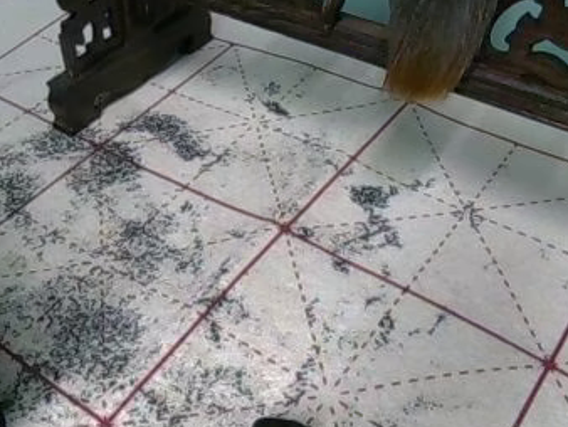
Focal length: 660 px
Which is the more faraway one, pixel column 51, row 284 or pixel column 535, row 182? pixel column 535, row 182
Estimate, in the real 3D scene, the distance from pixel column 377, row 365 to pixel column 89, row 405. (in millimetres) about 93 mm
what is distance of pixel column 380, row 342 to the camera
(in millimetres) about 220 mm
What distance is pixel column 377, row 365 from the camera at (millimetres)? about 213 mm
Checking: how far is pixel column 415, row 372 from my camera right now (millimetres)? about 212 mm
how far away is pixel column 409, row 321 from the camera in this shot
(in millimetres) about 226 mm
